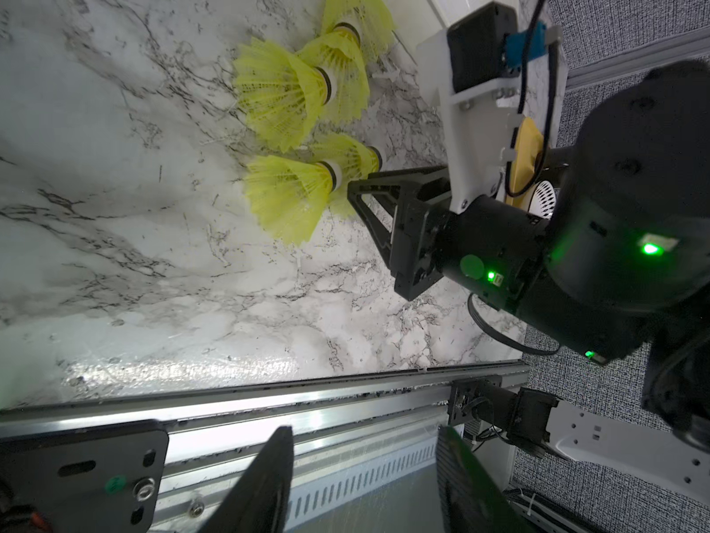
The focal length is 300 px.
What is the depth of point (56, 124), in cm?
15.6
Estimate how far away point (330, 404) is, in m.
0.312
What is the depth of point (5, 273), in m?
0.150
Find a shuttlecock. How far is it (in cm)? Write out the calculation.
Position in the image: (361, 17)
Edges: (321, 31), (392, 31)
Apparent size = 392 - 321 = 71 px
Physical size ~ 6.2 cm
Distance from the camera = focal length * physical size / apparent size = 300 * 6.2 / 71 = 26.2 cm
